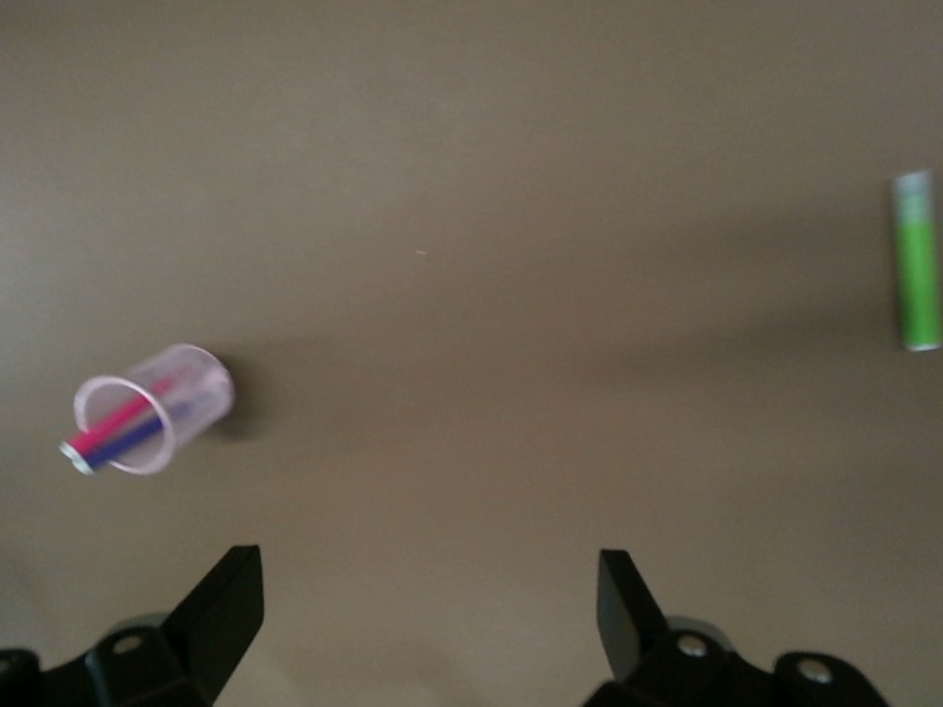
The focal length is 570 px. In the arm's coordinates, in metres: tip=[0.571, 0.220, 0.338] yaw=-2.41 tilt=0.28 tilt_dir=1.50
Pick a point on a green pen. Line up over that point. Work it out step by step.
Green pen: at (918, 287)
Spot straight below the gripper: (539, 305)
Gap right in the image ≈ 0.280 m
Gap up in the image ≈ 0.023 m
Image right, in the arm's axes = (cos(yaw), sin(yaw)) = (cos(-2.41), sin(-2.41)) = (-0.744, -0.668)
Image up, in the arm's axes = (-sin(yaw), cos(yaw)) = (0.668, -0.744)
Move = gap right × image right + gap up × image up = 0.280 × (-0.744, -0.668) + 0.023 × (0.668, -0.744) = (-0.193, -0.204) m
Target = tip + move = (0.571, 0.220) + (-0.193, -0.204) = (0.378, 0.016) m
Length of the move = √((-0.193)² + (-0.204)²) = 0.281 m
Lined up to begin with (within 0.02 m)? 0.281 ≥ 0.02, so no
